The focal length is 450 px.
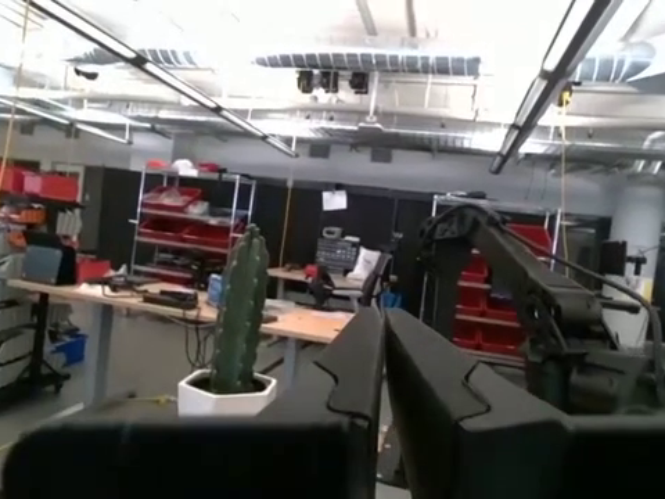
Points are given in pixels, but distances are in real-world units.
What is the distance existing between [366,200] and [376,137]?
2.270ft

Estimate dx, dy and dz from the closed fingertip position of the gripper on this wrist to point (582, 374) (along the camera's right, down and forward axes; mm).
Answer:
(224, 98, 305)

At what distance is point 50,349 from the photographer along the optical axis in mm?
2891

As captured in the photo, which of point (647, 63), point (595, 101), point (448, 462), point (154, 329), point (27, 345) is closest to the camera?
point (448, 462)

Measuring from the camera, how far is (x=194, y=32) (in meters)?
3.707

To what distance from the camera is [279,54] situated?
371.3 cm

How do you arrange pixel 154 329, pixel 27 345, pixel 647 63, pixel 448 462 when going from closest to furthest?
1. pixel 448 462
2. pixel 27 345
3. pixel 647 63
4. pixel 154 329

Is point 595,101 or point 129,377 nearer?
point 129,377

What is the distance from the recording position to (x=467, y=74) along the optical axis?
3629 mm

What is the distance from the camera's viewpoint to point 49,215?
8.703 feet

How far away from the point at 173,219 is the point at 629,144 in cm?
480.0

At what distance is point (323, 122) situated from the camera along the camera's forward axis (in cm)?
483.4

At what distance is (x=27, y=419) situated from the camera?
8.065ft

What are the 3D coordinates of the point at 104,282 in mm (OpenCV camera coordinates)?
(-1261, 180, 2500)

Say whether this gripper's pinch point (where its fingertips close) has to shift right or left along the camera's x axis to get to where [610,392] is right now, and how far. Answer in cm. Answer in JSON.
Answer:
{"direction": "right", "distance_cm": 23.2}

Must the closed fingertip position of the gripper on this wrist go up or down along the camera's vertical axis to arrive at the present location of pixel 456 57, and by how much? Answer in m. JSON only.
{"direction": "up", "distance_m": 1.533}

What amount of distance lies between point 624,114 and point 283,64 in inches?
119.77

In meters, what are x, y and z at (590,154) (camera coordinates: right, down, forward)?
(2.739, -1.006, 4.665)

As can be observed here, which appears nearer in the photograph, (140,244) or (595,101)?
(595,101)

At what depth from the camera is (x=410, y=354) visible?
0.263 ft

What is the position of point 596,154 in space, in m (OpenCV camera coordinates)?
(2.790, -1.003, 4.649)

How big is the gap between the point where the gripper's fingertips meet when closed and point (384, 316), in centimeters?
1.1

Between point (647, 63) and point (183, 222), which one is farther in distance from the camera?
point (183, 222)

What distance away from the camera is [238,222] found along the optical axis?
497.9 centimetres

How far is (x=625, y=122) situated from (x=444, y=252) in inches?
166.53

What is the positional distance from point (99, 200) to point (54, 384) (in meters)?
2.758

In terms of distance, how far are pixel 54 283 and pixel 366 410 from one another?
9.057 ft
